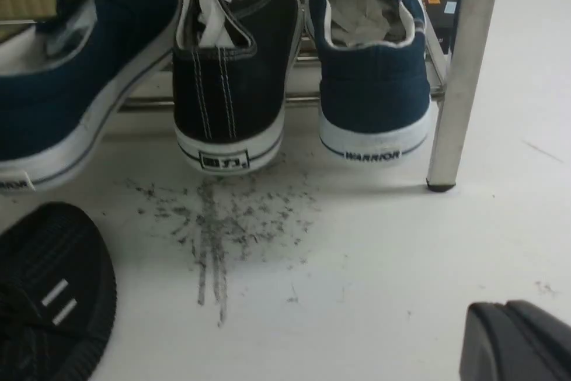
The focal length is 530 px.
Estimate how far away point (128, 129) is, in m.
0.514
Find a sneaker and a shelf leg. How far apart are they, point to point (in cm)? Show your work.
Sneaker: at (237, 146), depth ~ 32.2 cm
Shelf leg: at (447, 138), depth ~ 38.9 cm
Gap in the image plane ~ 14.8 cm
Depth gap = 38.9 - 32.2 = 6.7 cm
Distance = sqrt(gap in the image plane**2 + depth gap**2) = sqrt(14.8**2 + 6.7**2) = 16.2 cm
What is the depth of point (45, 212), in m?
0.350
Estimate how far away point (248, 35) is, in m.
0.354
